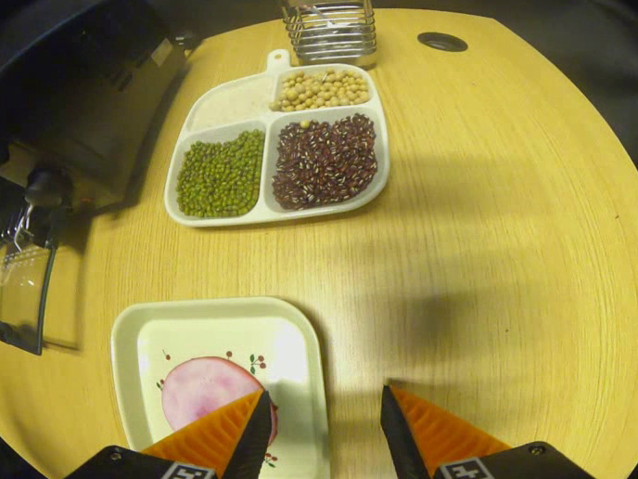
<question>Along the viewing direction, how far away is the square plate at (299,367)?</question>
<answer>About 0.150 m from the camera.</answer>
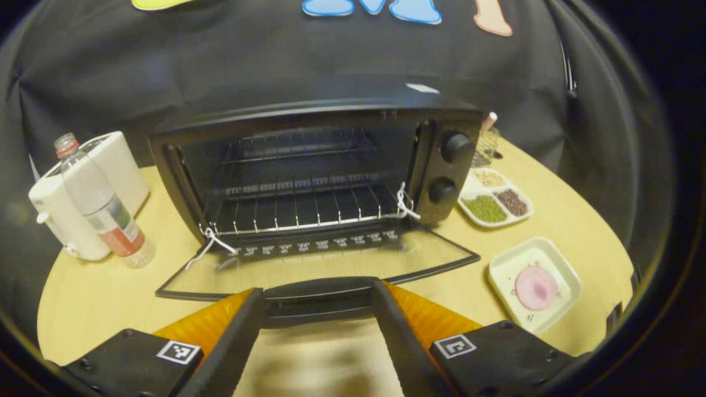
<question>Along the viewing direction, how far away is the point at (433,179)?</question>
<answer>About 0.270 m from the camera.</answer>
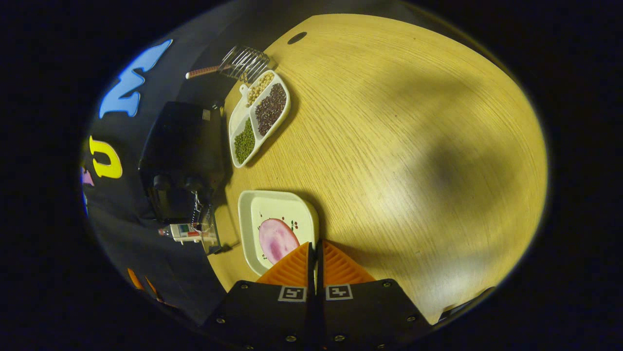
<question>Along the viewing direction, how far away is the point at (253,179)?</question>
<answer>About 0.223 m from the camera.</answer>
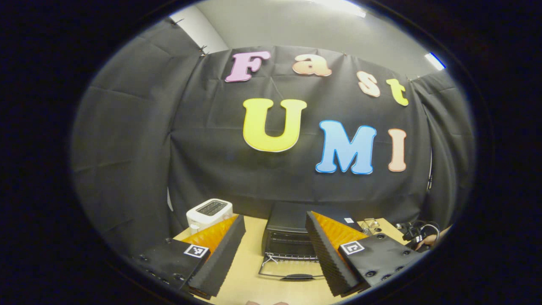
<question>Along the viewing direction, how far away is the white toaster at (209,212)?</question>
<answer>About 0.467 m from the camera.</answer>
